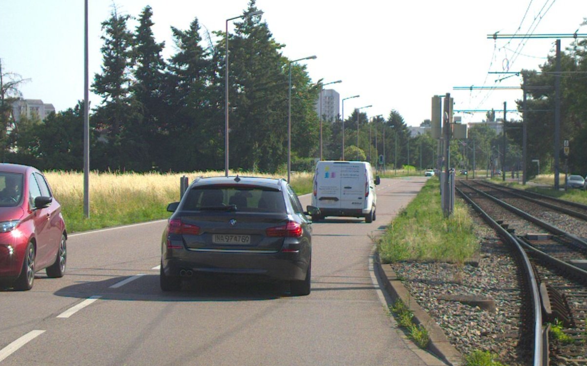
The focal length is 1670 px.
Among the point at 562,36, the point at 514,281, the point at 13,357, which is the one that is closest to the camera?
the point at 13,357

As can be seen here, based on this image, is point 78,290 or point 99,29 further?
point 99,29

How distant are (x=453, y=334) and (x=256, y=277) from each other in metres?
3.80

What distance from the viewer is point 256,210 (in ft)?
63.6

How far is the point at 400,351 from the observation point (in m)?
14.4

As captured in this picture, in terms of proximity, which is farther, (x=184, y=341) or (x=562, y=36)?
(x=562, y=36)

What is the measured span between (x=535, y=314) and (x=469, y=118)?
24.6 metres

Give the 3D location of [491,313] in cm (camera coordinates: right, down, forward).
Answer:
(223, 146, 1887)

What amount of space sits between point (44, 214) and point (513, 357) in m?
7.86

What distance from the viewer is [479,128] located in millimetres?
44184

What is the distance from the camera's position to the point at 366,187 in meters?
52.5

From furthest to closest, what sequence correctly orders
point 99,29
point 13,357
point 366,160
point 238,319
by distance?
point 366,160 → point 99,29 → point 238,319 → point 13,357

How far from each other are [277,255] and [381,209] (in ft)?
110

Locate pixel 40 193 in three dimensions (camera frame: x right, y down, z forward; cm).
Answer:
(-343, 14, 2244)

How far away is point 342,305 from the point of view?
19399 mm

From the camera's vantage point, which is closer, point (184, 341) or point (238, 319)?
point (184, 341)

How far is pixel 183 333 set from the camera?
15320 millimetres

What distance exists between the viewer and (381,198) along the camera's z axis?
5262 centimetres

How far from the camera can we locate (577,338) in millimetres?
16738

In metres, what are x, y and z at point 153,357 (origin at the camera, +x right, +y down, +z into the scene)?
(-1.11, 1.38, 13.22)

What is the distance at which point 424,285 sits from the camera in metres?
22.3

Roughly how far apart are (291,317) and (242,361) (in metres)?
4.51

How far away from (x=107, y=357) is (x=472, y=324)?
5403mm
